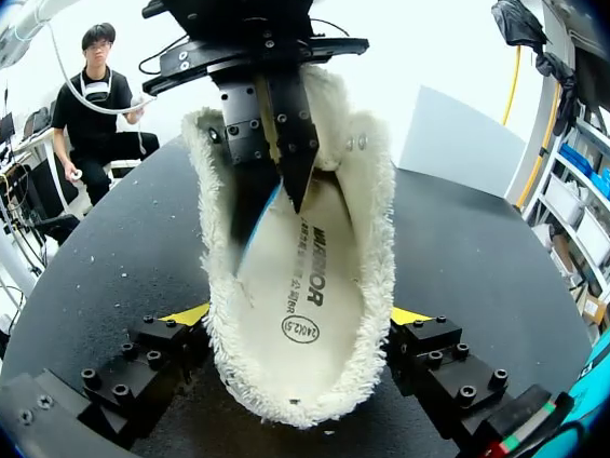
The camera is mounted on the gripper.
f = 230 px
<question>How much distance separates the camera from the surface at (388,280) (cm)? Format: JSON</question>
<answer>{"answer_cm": 8.4}</answer>
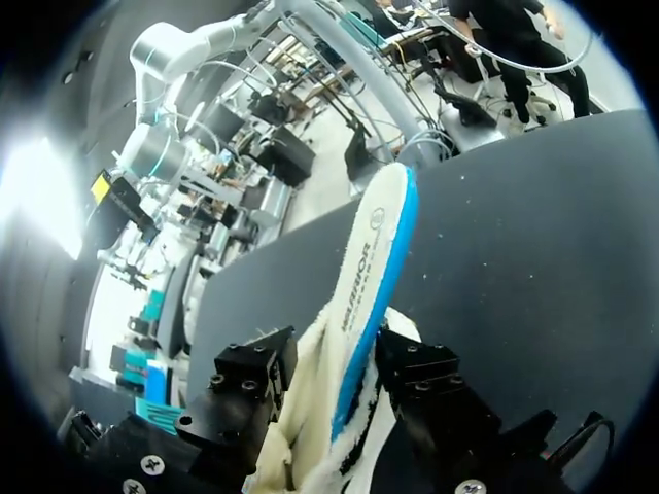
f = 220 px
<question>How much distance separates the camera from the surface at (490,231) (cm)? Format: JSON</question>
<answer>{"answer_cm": 13.8}</answer>
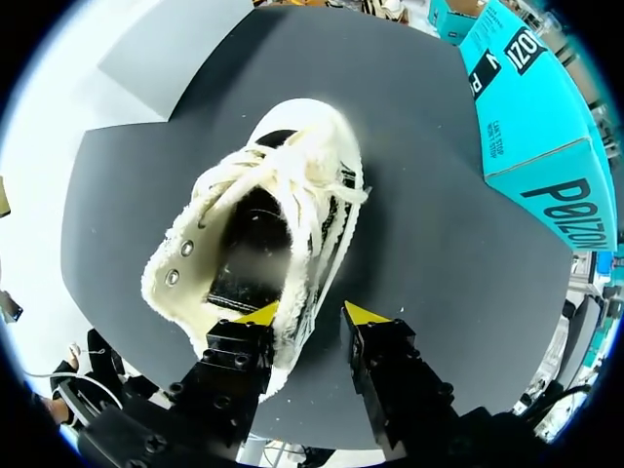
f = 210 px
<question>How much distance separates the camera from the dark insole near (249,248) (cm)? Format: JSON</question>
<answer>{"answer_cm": 11.5}</answer>
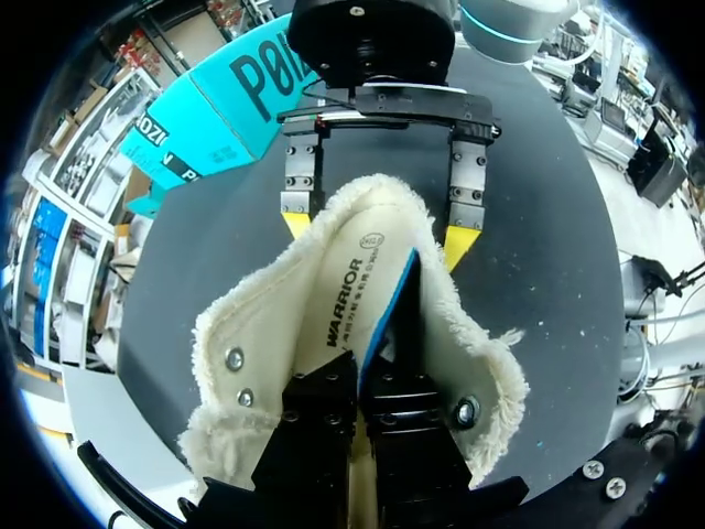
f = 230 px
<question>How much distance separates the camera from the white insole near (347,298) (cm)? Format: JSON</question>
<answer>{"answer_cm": 11.3}</answer>
